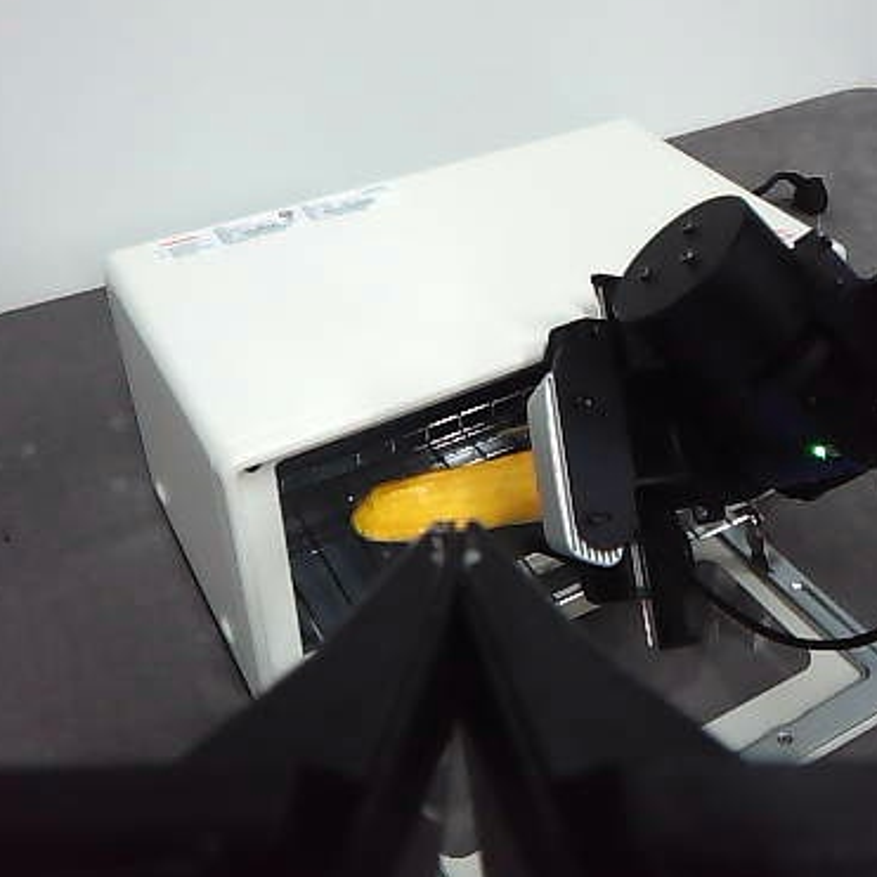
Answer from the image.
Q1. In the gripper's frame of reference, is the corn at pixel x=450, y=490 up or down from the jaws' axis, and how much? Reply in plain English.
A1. The gripper's vertical error to the corn at pixel x=450, y=490, expressed in its own frame, is 6.2 inches down.

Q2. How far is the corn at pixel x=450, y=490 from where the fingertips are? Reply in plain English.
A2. The straight-line distance between the gripper tips and the corn at pixel x=450, y=490 is 13.9 inches.

